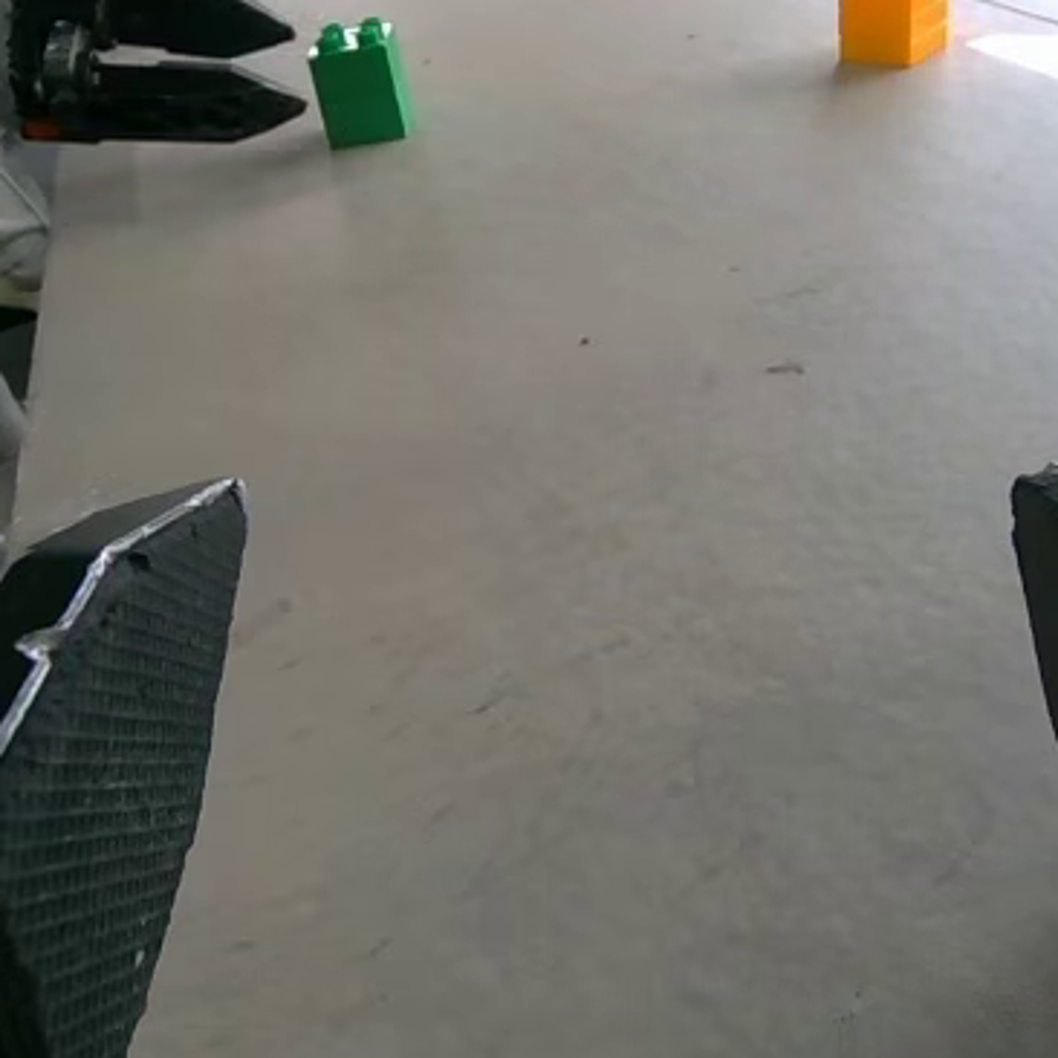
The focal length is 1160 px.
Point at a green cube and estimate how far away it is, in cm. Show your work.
Location: (359, 76)
Opposite edges: (351, 32), (373, 142)
Size in pixels = sqrt((373 - 351)^2 + (142 - 32)^2) = 112 px
Physical size ≈ 4.1 cm
Depth = focal length * physical size / size in pixels = 1160 * 4.1 / 112 = 42.5 cm
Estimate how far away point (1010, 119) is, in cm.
36.4
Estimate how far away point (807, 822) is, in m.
0.162
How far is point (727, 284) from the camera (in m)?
0.296
